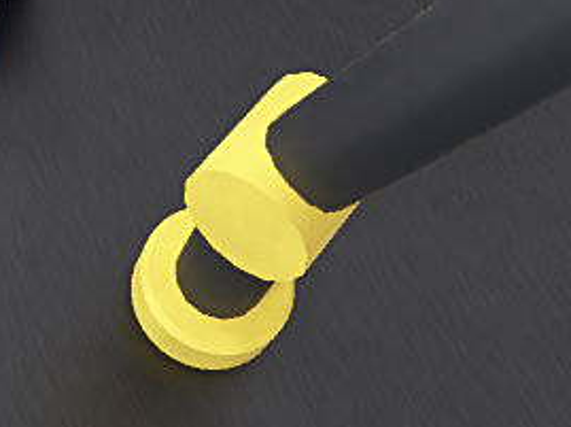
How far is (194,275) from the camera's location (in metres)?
0.711

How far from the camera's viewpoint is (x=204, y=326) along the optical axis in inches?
28.81

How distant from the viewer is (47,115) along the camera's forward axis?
80.0 cm

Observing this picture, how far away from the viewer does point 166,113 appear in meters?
0.831

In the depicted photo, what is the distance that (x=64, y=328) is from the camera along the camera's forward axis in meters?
0.740

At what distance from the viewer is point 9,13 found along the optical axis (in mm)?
826

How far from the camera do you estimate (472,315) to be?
0.838 metres
